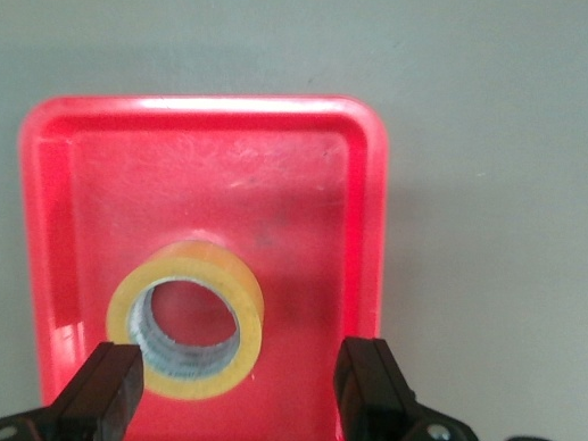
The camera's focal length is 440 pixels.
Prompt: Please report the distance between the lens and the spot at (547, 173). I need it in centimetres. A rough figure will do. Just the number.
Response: 35

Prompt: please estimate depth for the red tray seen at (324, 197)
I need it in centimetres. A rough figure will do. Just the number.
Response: 34

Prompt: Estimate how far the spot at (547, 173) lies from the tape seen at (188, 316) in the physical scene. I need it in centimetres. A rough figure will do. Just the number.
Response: 31

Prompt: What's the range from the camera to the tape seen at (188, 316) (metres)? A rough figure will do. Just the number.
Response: 0.36

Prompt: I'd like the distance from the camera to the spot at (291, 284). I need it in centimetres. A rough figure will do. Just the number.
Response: 36

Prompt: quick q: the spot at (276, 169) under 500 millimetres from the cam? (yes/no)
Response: Yes

